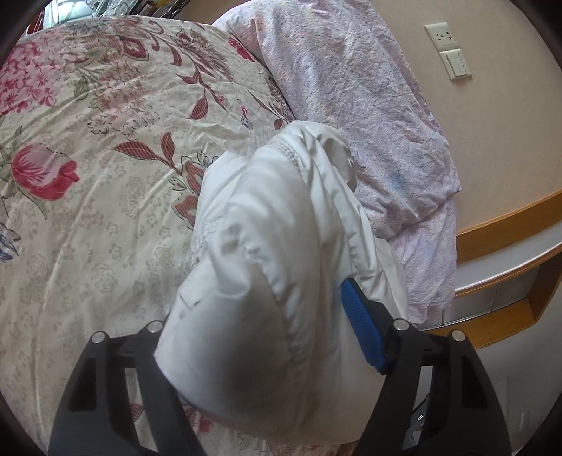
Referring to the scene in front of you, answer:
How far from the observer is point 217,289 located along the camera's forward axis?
0.065 metres

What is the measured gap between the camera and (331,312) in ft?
0.368

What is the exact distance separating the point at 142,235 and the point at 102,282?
1.47 inches

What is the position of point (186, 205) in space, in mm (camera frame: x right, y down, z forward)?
(-64, -16, 138)

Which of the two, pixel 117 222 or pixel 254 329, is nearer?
pixel 254 329

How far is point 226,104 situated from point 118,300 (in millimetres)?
214

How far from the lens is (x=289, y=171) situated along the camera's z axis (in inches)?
4.17

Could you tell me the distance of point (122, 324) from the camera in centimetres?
8.0

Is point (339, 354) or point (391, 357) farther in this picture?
point (339, 354)

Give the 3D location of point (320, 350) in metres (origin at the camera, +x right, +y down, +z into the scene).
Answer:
(0.022, 0.066, 0.103)

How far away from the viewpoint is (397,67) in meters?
0.324

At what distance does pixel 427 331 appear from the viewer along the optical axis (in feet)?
4.612

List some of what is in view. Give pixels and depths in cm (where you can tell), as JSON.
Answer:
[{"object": "floral sheet", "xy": [105, 158], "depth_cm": 9.1}, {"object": "wooden bedside shelf", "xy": [509, 252]}]

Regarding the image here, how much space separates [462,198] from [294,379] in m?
0.764

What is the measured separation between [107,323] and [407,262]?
2.087 feet

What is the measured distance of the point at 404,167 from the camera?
0.404 meters

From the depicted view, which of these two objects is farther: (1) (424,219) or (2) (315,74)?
(1) (424,219)

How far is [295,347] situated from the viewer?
3.08 inches
